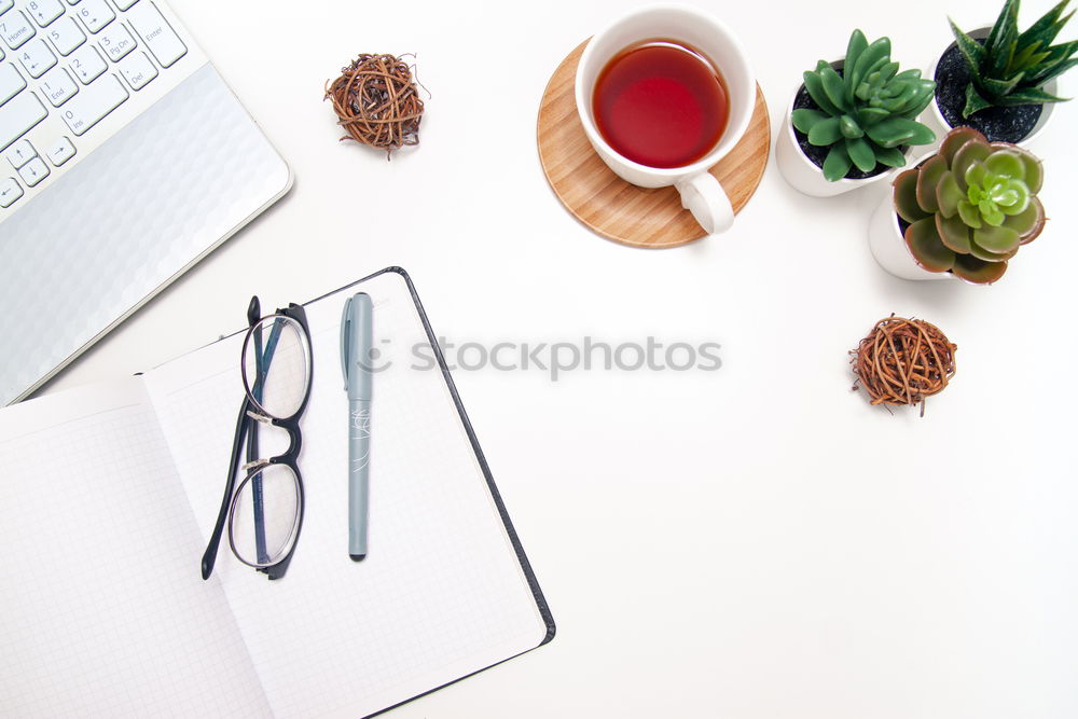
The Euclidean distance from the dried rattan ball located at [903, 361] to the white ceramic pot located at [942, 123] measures 118 mm.
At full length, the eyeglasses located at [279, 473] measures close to 133 mm.
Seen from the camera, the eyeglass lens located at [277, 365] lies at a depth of 423 mm.
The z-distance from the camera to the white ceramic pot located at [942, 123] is 392 mm.
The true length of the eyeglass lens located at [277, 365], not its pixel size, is 54 mm.
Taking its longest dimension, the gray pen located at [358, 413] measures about 138 mm.
